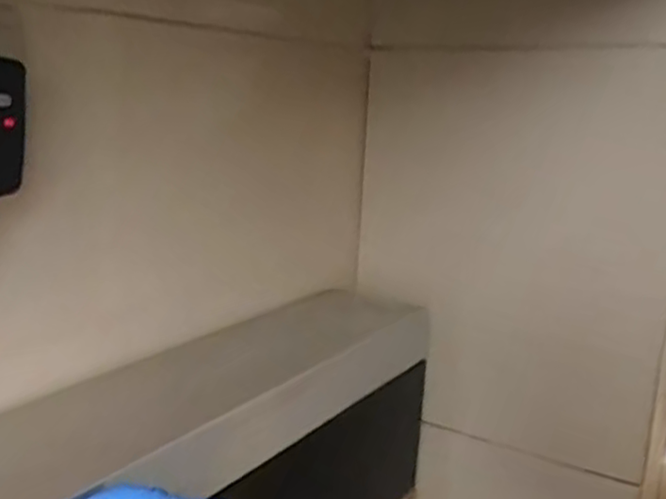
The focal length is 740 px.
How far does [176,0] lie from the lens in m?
1.138

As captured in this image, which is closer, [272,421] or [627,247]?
[272,421]

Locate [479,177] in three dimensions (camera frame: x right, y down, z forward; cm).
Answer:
(21.9, -10.9, 112.3)

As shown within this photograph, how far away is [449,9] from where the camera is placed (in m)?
0.724

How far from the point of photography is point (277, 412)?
1.799 ft

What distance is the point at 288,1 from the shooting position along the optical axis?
0.966 m

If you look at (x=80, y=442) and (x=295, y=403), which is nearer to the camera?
(x=80, y=442)

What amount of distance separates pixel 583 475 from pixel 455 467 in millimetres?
131

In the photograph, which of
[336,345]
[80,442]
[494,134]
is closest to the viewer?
[80,442]

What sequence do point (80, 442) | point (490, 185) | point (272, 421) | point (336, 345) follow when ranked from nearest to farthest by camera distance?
point (80, 442) → point (272, 421) → point (336, 345) → point (490, 185)

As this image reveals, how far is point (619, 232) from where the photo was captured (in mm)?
1214

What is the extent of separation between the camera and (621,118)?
0.902 meters

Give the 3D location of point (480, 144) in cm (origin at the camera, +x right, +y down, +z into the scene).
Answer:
(20.6, -14.7, 104.3)

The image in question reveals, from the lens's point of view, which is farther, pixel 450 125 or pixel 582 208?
pixel 582 208

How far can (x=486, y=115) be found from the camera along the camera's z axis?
37.69 inches

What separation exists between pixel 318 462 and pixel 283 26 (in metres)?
0.592

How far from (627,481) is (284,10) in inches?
27.80

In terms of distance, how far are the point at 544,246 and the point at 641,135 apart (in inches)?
13.78

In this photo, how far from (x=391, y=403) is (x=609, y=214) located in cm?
56.8

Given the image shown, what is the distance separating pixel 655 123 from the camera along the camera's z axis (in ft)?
3.017

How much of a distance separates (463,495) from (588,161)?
1.596 ft

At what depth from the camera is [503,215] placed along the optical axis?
1210mm

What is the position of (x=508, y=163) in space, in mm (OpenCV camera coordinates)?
(250, -123, 1067)
